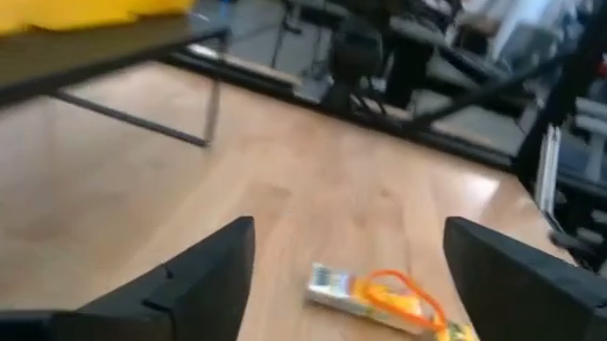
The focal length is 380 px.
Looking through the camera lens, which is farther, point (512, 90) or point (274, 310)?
point (512, 90)

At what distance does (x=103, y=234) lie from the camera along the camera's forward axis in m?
0.321

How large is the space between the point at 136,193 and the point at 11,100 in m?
0.210

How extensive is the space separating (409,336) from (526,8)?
4.285 meters

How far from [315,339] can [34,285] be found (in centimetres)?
20.0

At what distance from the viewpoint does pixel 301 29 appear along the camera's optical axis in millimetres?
1120

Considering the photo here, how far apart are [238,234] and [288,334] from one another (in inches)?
8.65

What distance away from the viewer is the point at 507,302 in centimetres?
7.6

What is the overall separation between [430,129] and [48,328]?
29.81 inches

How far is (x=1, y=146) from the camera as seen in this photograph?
0.390m

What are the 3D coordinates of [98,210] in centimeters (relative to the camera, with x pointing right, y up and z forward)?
(-18.4, -3.5, 34.5)

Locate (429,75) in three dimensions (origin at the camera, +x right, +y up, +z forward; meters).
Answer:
(0.350, 0.265, 1.029)

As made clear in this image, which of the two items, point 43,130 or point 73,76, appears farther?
point 43,130

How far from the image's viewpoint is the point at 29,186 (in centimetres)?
34.8

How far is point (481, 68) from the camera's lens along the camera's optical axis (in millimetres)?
1074

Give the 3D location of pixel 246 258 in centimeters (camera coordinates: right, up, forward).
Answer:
(-1.4, -2.2, 9.6)

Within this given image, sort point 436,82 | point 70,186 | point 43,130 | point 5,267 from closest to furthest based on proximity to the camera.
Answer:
point 5,267, point 70,186, point 43,130, point 436,82

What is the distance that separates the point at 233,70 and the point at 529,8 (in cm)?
396.8

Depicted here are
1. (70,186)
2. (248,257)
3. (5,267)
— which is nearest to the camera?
(248,257)

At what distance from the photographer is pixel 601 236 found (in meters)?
0.689

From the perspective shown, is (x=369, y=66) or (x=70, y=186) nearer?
(x=70, y=186)

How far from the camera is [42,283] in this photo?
0.267 metres

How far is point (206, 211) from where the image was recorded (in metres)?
0.383
